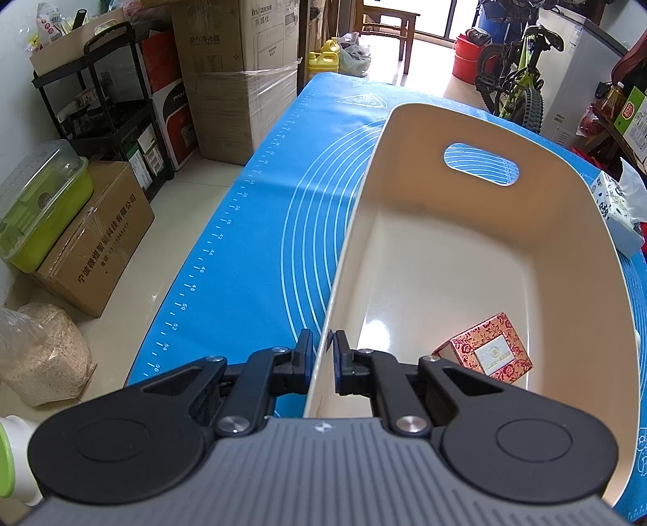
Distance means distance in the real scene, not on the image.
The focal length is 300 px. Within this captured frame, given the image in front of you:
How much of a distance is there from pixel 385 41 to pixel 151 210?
211.3cm

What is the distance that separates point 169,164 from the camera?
3.047ft

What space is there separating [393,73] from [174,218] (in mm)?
1540

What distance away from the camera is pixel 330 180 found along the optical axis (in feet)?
1.065

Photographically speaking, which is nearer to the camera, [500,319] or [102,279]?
[500,319]

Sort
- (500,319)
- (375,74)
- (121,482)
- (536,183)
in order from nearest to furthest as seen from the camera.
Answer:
1. (121,482)
2. (500,319)
3. (536,183)
4. (375,74)

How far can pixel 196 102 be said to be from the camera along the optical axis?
2.663 ft

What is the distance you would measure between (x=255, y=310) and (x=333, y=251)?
87 mm

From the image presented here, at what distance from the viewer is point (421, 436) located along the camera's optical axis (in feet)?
0.175

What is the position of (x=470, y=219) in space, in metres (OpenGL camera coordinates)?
(0.157, 0.048, -0.293)

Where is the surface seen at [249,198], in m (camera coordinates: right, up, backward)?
(-0.078, 0.071, -0.305)

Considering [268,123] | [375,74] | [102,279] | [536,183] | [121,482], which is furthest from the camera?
[375,74]

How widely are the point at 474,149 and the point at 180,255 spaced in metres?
0.765

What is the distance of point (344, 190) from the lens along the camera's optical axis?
0.317 meters

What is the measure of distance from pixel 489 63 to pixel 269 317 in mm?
1834

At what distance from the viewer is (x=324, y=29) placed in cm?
128.1

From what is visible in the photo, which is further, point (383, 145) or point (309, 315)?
point (309, 315)

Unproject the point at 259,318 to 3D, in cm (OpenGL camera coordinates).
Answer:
(-5.1, -4.2, -23.4)

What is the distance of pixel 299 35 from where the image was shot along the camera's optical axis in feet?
2.991

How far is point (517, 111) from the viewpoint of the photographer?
22.41 inches

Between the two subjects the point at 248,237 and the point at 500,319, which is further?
the point at 248,237

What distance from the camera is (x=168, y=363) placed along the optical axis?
8.17 inches

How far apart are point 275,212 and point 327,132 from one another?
6.26 inches
